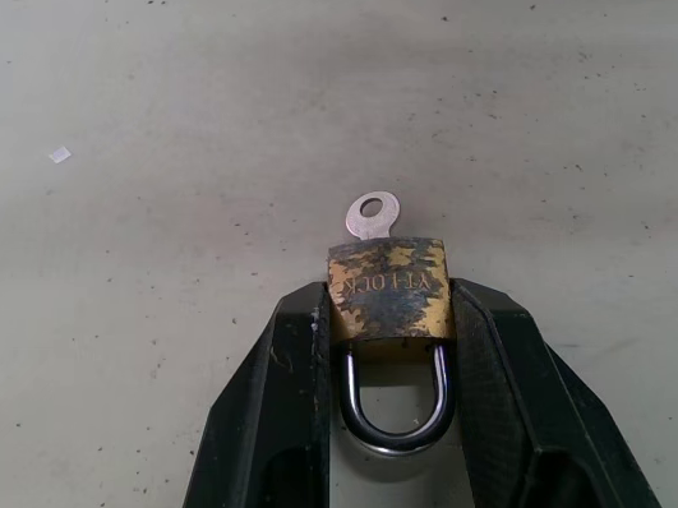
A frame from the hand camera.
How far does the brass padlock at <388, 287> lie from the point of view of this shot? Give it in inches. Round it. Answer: 4 in
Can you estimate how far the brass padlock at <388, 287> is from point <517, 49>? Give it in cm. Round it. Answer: 9 cm
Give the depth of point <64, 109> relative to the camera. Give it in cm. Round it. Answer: 15 cm
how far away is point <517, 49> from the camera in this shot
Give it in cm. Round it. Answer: 14 cm
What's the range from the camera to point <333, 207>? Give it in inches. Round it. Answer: 5 in
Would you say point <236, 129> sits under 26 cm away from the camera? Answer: yep
